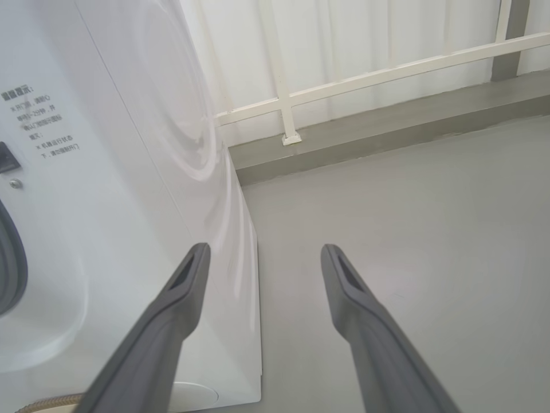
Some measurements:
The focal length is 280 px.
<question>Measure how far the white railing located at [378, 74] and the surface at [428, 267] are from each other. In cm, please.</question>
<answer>Around 79.4 cm.</answer>
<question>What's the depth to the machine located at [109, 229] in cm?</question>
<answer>Around 22.7 cm.</answer>
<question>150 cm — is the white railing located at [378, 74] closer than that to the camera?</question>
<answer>Yes.</answer>
